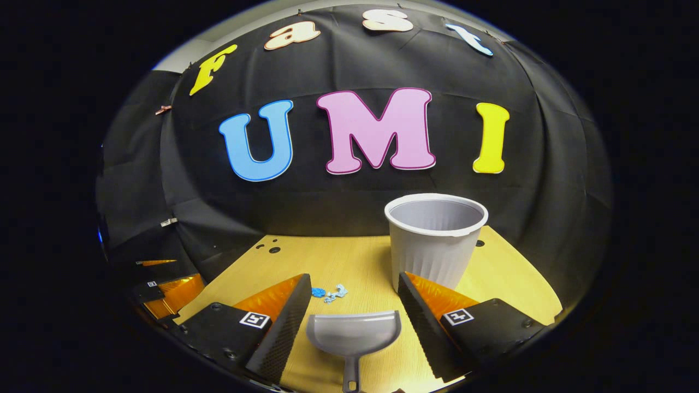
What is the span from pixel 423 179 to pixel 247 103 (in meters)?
0.655

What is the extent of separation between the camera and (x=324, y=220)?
609 millimetres

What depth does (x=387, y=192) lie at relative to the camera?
0.535 metres

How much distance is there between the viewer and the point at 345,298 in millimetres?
383

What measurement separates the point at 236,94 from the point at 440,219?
0.807m

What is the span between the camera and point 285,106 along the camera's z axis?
43.6 centimetres

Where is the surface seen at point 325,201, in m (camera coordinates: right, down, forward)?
(-0.081, 0.001, 0.569)

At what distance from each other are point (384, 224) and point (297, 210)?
0.312 metres

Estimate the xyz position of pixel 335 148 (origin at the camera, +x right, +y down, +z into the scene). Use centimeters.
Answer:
(-4.3, -17.3, 48.5)

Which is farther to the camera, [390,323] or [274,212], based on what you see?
[274,212]

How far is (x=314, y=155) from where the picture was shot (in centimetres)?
50.2

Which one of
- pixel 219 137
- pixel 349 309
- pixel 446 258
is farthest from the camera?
pixel 219 137

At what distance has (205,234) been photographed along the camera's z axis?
0.578 meters

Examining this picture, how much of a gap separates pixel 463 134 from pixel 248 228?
91.4 centimetres

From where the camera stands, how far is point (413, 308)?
0.310 ft

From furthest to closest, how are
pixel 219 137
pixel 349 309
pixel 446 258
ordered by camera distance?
pixel 219 137, pixel 349 309, pixel 446 258

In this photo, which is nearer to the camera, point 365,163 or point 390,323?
point 390,323

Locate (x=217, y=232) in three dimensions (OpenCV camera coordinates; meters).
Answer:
(-0.599, 0.163, 0.606)

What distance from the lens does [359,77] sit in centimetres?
38.3

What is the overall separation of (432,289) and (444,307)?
0.026 m

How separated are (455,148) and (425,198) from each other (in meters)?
0.227

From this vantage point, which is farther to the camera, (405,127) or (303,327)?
(405,127)

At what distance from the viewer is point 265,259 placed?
1.800 feet
